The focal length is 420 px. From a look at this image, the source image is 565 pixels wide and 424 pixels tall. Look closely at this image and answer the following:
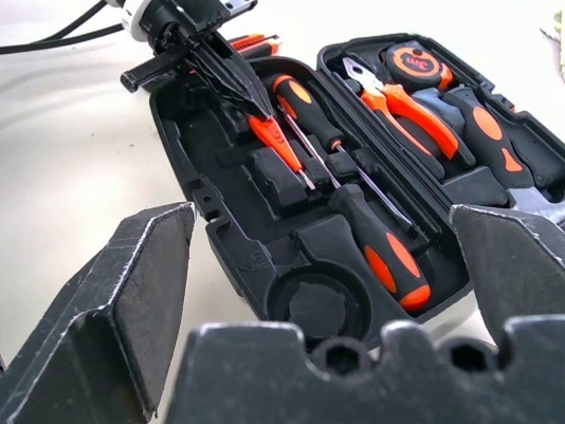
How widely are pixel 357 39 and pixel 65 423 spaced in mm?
358

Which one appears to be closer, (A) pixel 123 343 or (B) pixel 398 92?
(A) pixel 123 343

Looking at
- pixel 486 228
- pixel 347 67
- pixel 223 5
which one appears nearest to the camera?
pixel 486 228

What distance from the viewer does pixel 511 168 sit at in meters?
0.27

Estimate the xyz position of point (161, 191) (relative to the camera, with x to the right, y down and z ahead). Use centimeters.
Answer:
(-8.0, -1.3, 27.8)

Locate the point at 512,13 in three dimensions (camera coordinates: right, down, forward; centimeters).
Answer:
(27.3, -23.7, 47.7)

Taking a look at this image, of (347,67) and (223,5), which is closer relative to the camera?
(223,5)

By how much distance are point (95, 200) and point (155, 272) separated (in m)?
0.22

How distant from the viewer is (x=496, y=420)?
0.137 ft

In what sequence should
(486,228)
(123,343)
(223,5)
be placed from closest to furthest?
(123,343)
(486,228)
(223,5)

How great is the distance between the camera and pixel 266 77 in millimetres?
315

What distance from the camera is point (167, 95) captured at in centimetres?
28.4

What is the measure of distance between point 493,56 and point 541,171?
0.18 meters

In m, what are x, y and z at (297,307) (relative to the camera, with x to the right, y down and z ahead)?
(0.008, 0.048, 0.210)

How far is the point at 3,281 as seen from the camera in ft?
0.75

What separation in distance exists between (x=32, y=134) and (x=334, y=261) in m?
0.23

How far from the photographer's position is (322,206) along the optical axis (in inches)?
10.20

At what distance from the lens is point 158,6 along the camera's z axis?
0.26 meters

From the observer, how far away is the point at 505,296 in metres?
0.08

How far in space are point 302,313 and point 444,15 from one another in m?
0.40

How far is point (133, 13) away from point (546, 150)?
29.6 cm

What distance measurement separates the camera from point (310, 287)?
216 millimetres

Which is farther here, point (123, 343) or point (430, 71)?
point (430, 71)
